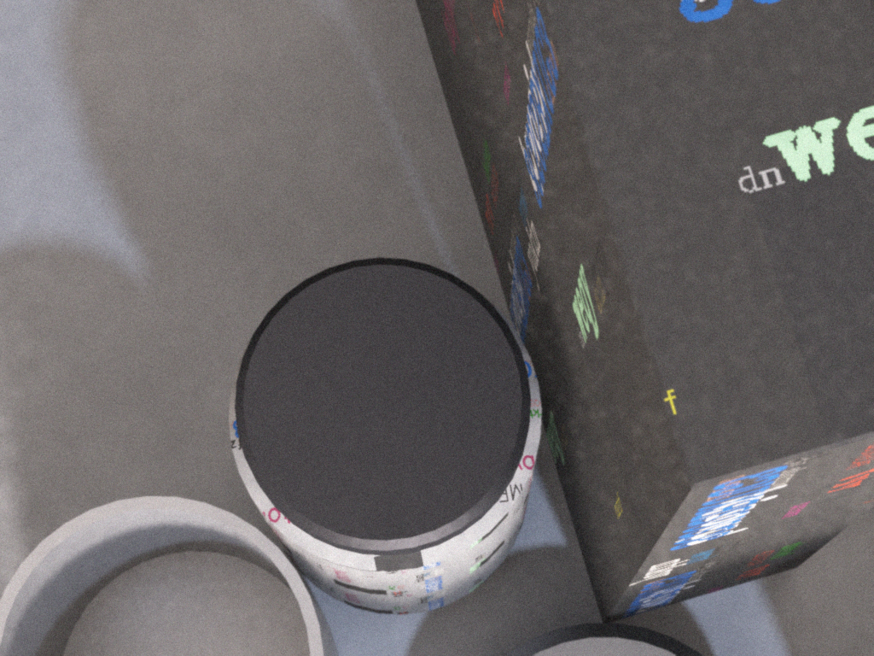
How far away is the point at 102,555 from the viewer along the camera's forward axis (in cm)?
70.9

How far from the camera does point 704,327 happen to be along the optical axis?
1.531ft

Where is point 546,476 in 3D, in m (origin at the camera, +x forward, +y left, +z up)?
(0.761, -0.030, -0.040)

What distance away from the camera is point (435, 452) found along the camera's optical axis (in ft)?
2.008

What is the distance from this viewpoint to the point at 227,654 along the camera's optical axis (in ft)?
2.459

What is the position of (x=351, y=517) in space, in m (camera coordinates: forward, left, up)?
(0.610, 0.019, -0.041)

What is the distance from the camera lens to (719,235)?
1.540ft

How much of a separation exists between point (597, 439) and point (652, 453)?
103 mm

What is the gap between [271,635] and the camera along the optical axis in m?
0.750

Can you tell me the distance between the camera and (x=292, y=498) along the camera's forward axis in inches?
24.04

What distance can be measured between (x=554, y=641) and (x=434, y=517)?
12.1cm

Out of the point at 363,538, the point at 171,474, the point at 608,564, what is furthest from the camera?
the point at 171,474

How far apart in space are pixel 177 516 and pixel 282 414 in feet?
0.226

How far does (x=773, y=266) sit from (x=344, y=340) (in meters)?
0.167

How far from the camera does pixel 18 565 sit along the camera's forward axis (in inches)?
29.86

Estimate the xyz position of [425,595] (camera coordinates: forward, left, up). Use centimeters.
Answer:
(70.2, 0.3, -6.7)

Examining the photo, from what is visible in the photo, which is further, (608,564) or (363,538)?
(608,564)

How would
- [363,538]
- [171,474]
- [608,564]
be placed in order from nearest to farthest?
[363,538] → [608,564] → [171,474]

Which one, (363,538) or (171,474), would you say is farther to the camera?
(171,474)

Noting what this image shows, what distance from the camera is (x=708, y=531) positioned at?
0.555 metres

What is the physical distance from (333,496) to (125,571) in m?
0.158

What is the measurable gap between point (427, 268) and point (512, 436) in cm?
4.2
